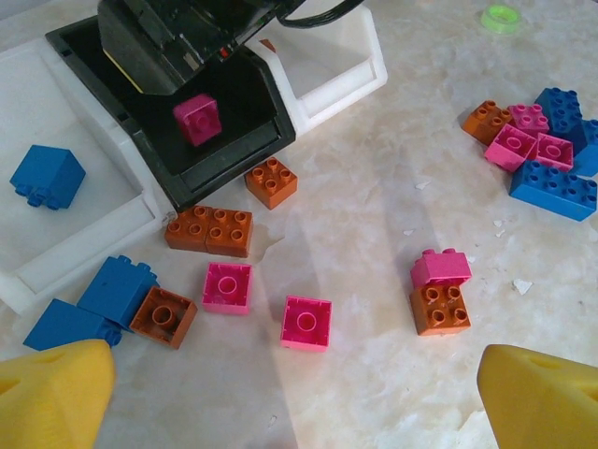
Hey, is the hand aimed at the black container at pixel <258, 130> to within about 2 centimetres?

no

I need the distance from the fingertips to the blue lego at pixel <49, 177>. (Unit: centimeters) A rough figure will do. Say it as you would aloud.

twenty-eight centimetres

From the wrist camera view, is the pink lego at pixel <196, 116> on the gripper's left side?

yes

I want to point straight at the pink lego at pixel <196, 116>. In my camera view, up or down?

up

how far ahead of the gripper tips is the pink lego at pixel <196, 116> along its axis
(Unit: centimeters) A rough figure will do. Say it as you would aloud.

twenty-six centimetres

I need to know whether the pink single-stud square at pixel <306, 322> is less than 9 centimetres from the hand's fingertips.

no

